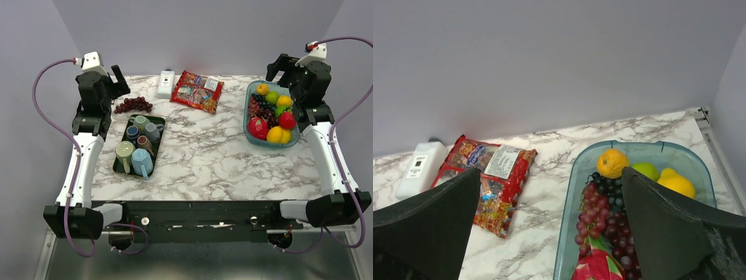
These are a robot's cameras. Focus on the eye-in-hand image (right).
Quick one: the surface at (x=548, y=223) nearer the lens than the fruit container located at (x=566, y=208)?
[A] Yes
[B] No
B
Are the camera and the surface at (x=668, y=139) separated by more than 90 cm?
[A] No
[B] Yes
A
